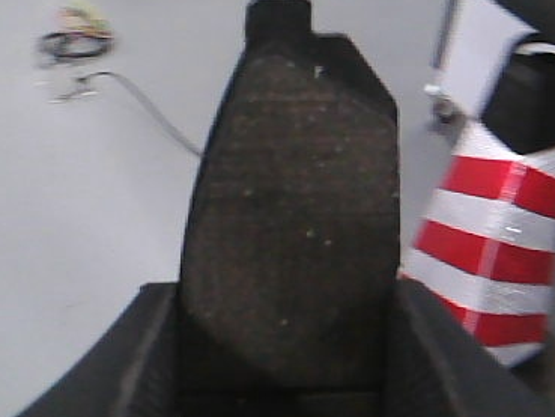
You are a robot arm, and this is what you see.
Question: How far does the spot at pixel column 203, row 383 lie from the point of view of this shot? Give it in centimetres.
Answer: about 12.4 centimetres

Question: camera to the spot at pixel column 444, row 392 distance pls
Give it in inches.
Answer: about 3.6 inches

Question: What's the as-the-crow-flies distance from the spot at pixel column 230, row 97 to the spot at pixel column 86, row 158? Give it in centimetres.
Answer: about 166.4 centimetres

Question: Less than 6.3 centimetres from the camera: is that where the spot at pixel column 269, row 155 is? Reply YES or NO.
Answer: NO

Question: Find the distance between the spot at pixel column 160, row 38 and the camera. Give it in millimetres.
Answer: about 2178 millimetres

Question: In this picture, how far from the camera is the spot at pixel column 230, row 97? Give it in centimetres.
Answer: about 12.5 centimetres

